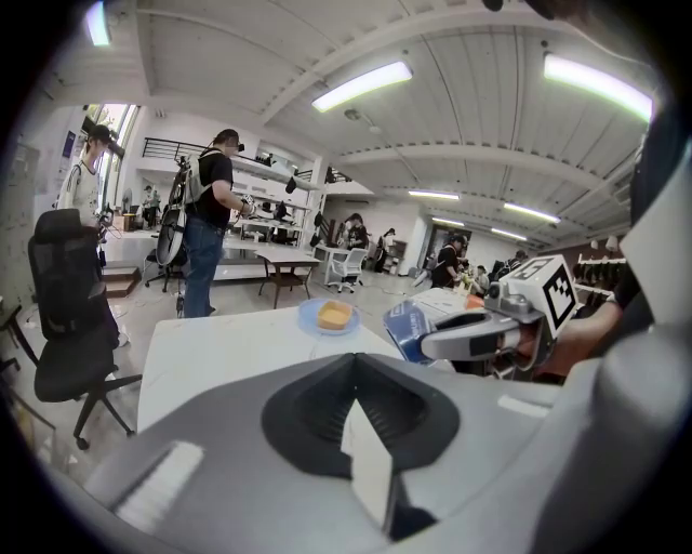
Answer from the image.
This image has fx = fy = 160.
Which is closest to the camera between pixel <400, 289> and pixel <402, 145>?
(a) pixel <402, 145>
(b) pixel <400, 289>
Answer: (a)
Order pixel <441, 298> and pixel <234, 295> by distance to the camera: which is closest?
(a) pixel <441, 298>
(b) pixel <234, 295>
Answer: (a)
Please compute the straight-line distance between pixel <402, 145> and pixel <267, 304>.
(a) 2.29 metres
(b) 3.44 metres
Answer: (b)
